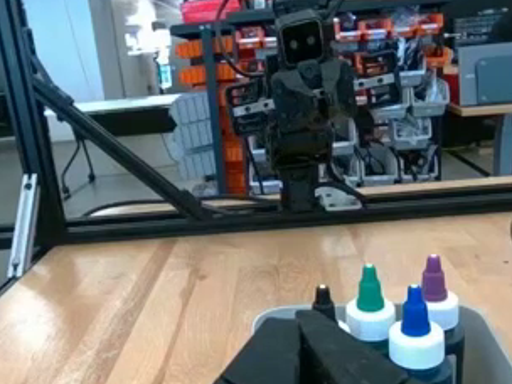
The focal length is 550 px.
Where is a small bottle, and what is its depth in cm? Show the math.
Position in the image: (416, 336)
Edge pixels: (390, 351), (443, 340)
Size in pixels = √((443 - 390)² + (351 - 340)²) = 54 px
Real size ≈ 2.8 cm
Depth = focal length · real size / size in pixels = 550 · 2.8 / 54 = 28.5 cm
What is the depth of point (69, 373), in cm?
45.7
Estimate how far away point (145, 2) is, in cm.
441.5
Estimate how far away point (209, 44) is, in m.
2.495
